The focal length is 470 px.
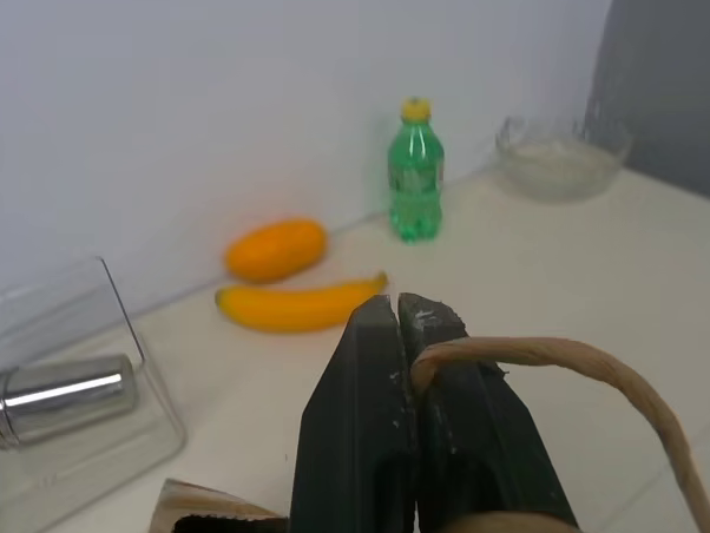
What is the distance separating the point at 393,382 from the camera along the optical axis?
6.3 centimetres

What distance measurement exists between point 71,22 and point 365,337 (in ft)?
1.400

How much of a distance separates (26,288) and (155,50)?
251 mm

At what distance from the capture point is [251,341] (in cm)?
46.6

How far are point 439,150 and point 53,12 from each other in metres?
0.375

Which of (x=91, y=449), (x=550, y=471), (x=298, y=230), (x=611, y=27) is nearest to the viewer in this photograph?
(x=550, y=471)

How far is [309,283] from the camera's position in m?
0.522

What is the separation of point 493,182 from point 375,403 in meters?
0.669

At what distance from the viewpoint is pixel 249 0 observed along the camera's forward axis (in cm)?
43.4

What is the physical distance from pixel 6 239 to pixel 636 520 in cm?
54.3

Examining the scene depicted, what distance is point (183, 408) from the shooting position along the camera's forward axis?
0.399 metres

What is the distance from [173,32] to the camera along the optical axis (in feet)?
1.358

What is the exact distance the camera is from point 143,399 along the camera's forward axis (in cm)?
39.8

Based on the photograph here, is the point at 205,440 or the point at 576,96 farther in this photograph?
the point at 576,96

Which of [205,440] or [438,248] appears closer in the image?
[205,440]

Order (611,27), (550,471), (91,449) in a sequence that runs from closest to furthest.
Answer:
(550,471)
(91,449)
(611,27)

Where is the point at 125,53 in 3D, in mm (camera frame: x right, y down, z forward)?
(-198, -184, 403)

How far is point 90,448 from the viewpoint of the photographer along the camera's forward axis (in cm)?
36.9

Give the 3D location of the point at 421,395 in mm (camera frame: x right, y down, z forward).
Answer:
(9, 18, 66)

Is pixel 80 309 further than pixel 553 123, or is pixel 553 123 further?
pixel 553 123

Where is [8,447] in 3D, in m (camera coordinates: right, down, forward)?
(-0.264, 0.139, 0.355)

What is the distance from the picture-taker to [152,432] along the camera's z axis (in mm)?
380

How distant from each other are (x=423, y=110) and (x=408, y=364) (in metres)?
0.488
